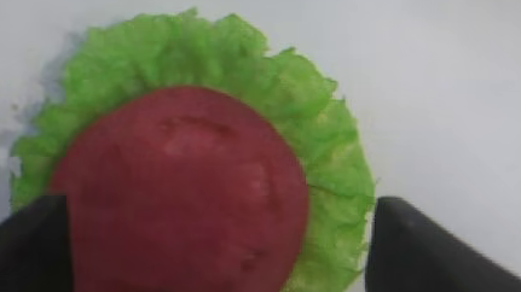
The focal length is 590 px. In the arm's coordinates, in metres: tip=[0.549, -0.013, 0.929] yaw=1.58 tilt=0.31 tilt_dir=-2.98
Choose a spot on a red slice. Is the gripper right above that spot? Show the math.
Red slice: at (185, 186)
Spot straight below the gripper: (230, 191)
Offset right in the image ≈ -0.013 m
Offset up in the image ≈ 0.001 m
Image right, in the arm's axes = (cos(yaw), sin(yaw)) = (cos(1.58), sin(1.58)) = (-0.009, 1.000)
Image up, in the arm's axes = (-sin(yaw), cos(yaw)) = (-1.000, -0.009)
Move = offset right * image right + offset up * image up = -0.013 * (-0.009, 1.000) + 0.001 * (-1.000, -0.009) = (-0.001, -0.013) m
Goal = tip + move = (0.549, -0.013) + (-0.001, -0.013) = (0.548, -0.026) m
Distance to move = sqrt((-0.001)^2 + (-0.013)^2) = 0.013 m
Lined up (within 0.02 m)? 0.013 < 0.02, so yes
